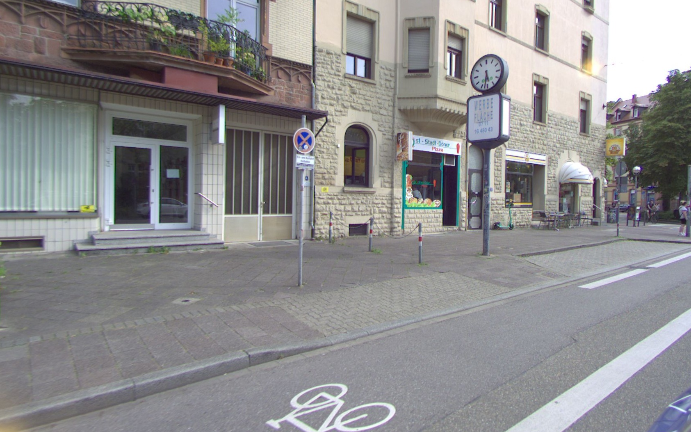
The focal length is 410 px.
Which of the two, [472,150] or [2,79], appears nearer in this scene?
[2,79]

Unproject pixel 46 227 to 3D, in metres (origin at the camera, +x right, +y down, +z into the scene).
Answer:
(-6.23, 0.21, 8.65)

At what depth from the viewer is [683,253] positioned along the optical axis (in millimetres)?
13110

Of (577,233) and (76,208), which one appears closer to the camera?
(76,208)

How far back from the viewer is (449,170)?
16587mm

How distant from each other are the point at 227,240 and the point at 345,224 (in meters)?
3.78

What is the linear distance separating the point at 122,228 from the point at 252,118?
4.20 meters

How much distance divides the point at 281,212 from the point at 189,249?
10.9ft

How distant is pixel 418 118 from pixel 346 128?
2.98 m

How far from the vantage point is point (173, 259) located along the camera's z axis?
8553 mm

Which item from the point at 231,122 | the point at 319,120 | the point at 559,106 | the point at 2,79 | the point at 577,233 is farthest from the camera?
the point at 559,106

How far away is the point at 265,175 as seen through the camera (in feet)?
38.7

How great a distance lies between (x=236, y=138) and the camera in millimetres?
11198

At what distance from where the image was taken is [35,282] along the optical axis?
20.2 ft

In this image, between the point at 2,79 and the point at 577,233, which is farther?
the point at 577,233

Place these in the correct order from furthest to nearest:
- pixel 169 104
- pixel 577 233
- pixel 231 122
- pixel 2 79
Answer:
pixel 577 233
pixel 231 122
pixel 169 104
pixel 2 79

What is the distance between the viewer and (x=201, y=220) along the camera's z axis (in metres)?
10.5

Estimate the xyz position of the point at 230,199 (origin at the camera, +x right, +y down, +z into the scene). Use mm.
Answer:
(-3137, -439, 11162)

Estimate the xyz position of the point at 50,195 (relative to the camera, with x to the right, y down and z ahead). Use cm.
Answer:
(-621, -41, 871)

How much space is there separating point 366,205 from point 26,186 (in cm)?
886

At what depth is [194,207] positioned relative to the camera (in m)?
11.0

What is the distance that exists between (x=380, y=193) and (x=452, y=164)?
4.24m

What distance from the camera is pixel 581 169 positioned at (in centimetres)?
2097
